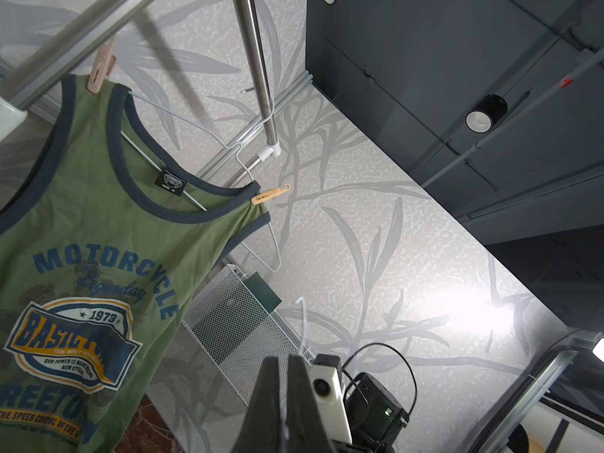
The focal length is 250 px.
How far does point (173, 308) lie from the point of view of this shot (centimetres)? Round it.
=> 37 centimetres
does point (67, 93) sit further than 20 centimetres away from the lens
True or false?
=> true
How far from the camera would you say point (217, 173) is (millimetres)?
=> 806 millimetres
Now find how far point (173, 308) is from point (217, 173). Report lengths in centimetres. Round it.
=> 52 centimetres
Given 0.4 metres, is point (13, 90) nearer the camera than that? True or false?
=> true
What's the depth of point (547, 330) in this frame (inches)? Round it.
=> 30 inches
